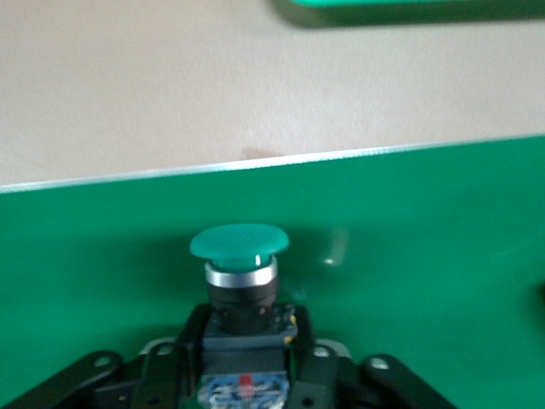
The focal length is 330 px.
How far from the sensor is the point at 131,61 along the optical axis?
21.6 centimetres

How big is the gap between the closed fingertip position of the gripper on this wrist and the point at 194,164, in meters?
0.112

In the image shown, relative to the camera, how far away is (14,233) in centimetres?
14.8

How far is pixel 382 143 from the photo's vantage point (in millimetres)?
216

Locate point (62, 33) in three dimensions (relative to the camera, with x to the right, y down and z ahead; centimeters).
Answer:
(-14.0, -11.4, 21.5)

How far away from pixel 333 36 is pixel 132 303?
0.644 feet

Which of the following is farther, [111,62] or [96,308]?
[111,62]

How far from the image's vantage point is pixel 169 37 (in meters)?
0.215

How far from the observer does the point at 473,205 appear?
146 mm

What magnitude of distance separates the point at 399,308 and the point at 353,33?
0.558 feet

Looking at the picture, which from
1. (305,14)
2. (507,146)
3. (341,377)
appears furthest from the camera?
(305,14)

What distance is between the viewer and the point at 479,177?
0.145 metres

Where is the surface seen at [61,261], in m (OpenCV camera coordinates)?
(-0.097, 0.025, 0.149)

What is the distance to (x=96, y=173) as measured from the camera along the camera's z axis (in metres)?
0.220

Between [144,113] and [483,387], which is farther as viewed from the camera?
[144,113]

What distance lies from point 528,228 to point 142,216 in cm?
17.3

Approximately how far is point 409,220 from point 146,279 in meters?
0.122

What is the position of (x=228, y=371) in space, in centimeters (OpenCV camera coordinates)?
(-1.7, 6.1, 12.1)

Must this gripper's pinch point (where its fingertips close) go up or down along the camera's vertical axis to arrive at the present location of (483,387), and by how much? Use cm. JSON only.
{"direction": "down", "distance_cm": 2.4}

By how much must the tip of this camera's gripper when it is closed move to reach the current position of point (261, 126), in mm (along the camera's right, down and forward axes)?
(2, -112, 53)

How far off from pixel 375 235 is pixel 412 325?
1.78 inches

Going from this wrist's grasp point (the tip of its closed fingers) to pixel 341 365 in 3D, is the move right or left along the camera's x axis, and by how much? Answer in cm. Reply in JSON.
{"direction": "right", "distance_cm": 3.5}

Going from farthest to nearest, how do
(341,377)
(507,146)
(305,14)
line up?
(305,14)
(507,146)
(341,377)

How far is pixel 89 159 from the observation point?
22.0 centimetres

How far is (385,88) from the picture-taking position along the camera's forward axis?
214mm

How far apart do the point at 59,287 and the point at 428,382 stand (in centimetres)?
17.6
